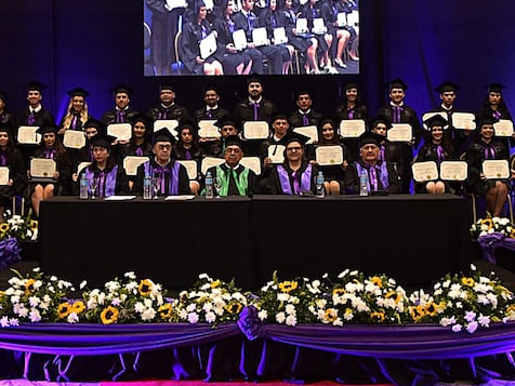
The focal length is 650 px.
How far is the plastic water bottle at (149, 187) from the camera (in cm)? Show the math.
Edge pixels: (149, 176), (148, 199)
True span ≈ 19.2 cm
Span in the image = √((149 − 148)² + (199 − 176)²) = 23 px
Distance from the camera = focal length × true span ÷ span in the image = 650 × 19.2 ÷ 23 = 542.6 cm
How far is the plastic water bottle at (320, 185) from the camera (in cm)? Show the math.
Edge pixels: (319, 171), (320, 197)
True span ≈ 21.6 cm
Span in the image = √((320 − 319)² + (197 − 171)²) = 26 px
Distance from the camera = focal length × true span ÷ span in the image = 650 × 21.6 ÷ 26 = 540.0 cm
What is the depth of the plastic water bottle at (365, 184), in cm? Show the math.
Edge pixels: (365, 169), (364, 196)
True span ≈ 21.9 cm
Span in the image = √((365 − 364)² + (196 − 169)²) = 27 px
Distance from the camera = focal length × true span ÷ span in the image = 650 × 21.9 ÷ 27 = 527.2 cm
